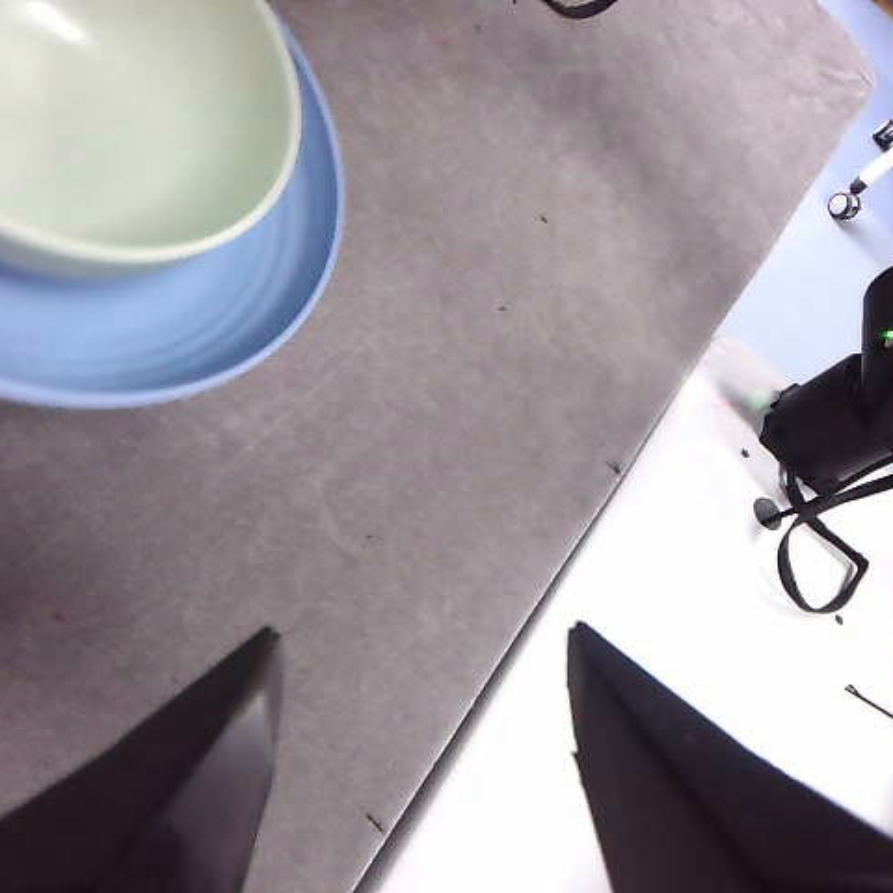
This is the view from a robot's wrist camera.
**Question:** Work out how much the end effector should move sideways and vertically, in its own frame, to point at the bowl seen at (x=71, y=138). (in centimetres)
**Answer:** The alignment correction needed for the bowl seen at (x=71, y=138) in the end effector's frame is 14.9 centimetres left and 6.8 centimetres up.

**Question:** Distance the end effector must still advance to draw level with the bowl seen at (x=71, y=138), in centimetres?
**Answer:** 27.2 centimetres from the fingertips.

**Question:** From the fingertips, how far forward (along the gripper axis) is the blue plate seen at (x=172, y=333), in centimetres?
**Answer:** Approximately 22.9 centimetres.

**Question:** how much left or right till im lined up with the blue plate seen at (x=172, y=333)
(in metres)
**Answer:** For the blue plate seen at (x=172, y=333): 0.103 metres left.

